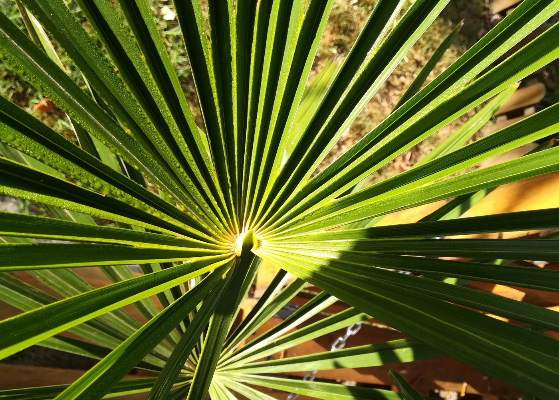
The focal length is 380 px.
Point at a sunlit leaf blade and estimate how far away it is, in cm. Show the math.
Pixel: (346, 357)
Opposite edges: (227, 371), (440, 351)
Apparent size = sqrt((440 - 227)^2 + (371 - 351)^2) = 214 px
Physical size: about 36.0 cm
Distance = focal length * physical size / apparent size = 380 * 36.0 / 214 = 63.9 cm
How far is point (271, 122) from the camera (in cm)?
52.3
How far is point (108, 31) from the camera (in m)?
0.437
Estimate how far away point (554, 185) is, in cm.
70.7
